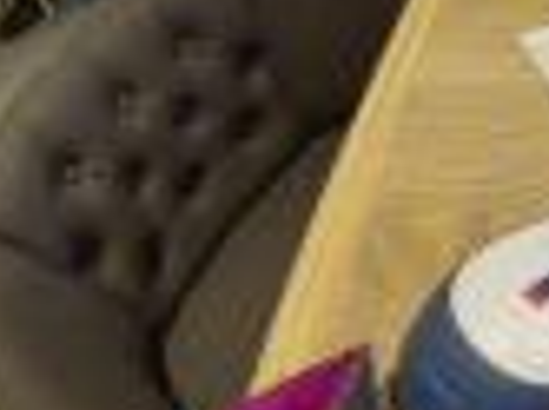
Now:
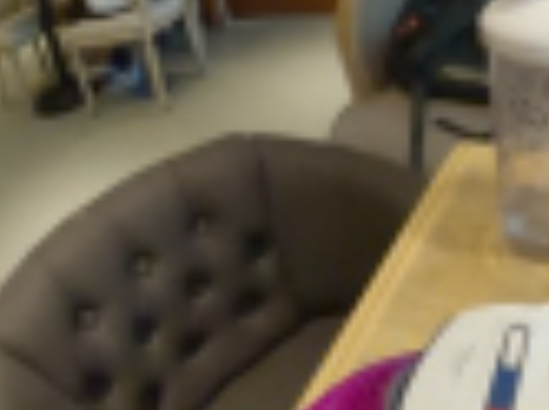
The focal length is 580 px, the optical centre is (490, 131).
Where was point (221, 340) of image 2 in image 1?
[221, 174]
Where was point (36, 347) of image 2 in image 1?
[15, 220]
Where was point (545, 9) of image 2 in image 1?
out of view
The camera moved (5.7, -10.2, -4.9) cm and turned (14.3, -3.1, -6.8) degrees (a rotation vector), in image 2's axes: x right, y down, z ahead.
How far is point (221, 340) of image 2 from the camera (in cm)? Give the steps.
Match in image 1: (221, 174)
Lens distortion: too large to triangulate
Estimated depth ~ 64.5 cm
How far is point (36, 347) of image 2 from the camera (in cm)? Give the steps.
Match in image 1: (15, 220)
Lens distortion: too large to triangulate
Estimated depth ~ 42.1 cm
